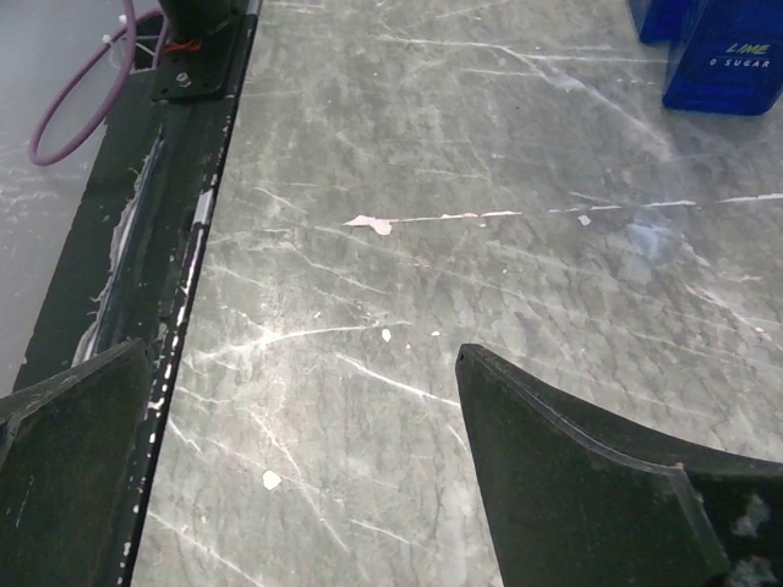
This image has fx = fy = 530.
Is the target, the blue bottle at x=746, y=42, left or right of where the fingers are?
right
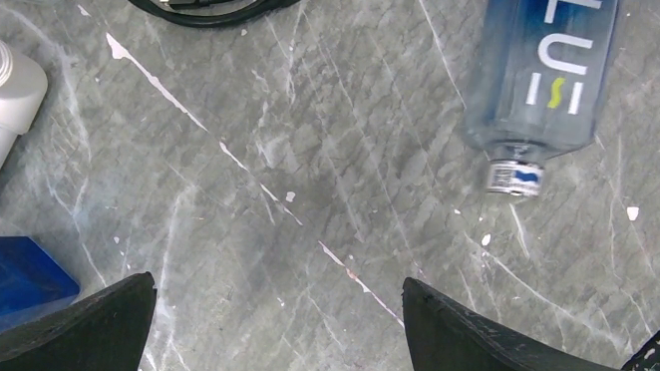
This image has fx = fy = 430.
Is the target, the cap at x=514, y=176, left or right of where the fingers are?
right
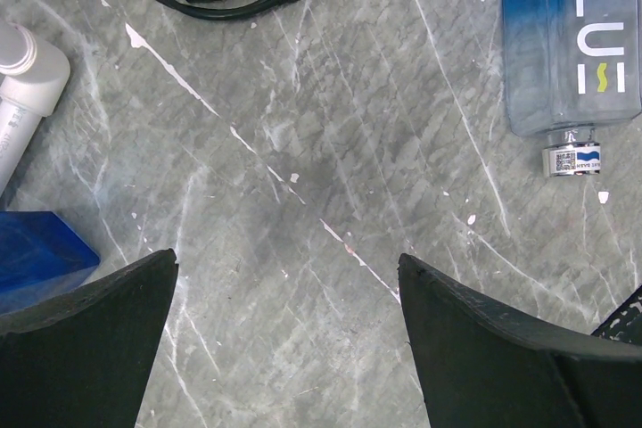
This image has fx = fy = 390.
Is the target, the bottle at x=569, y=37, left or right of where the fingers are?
right
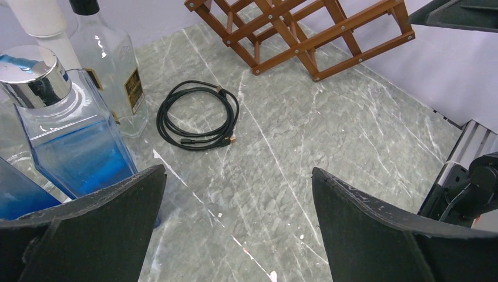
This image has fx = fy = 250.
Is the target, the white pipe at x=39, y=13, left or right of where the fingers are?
left
